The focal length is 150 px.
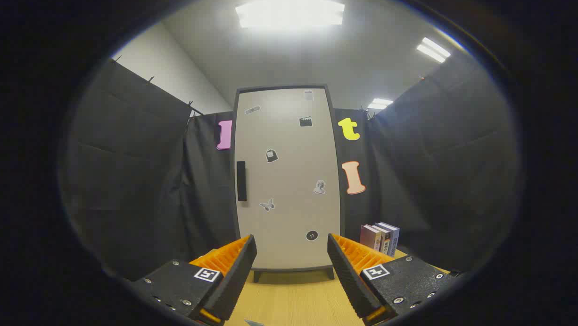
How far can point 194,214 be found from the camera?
41.13 inches

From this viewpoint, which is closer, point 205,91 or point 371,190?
point 371,190

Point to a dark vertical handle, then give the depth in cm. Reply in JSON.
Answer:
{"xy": [241, 181], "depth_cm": 47.6}

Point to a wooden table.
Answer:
(294,302)

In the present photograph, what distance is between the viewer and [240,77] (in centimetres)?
226.2

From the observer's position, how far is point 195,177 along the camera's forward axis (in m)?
1.157

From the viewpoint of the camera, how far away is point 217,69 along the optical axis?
6.364 feet

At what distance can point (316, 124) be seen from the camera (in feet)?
1.702

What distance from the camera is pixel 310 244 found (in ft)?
1.434

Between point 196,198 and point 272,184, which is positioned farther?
point 196,198

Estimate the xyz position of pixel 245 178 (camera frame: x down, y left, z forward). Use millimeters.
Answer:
(55, 140, 478)

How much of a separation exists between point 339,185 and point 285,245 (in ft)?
0.947

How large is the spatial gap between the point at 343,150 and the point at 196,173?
1.376 metres

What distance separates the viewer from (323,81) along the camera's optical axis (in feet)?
8.007

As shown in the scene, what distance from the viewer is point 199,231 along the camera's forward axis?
39.34 inches

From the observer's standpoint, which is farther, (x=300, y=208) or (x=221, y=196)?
(x=221, y=196)

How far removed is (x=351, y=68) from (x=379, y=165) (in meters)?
2.125

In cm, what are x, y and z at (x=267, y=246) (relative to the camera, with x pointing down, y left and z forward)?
(31.6, 7.5, 43.7)

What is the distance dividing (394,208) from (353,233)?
444 mm
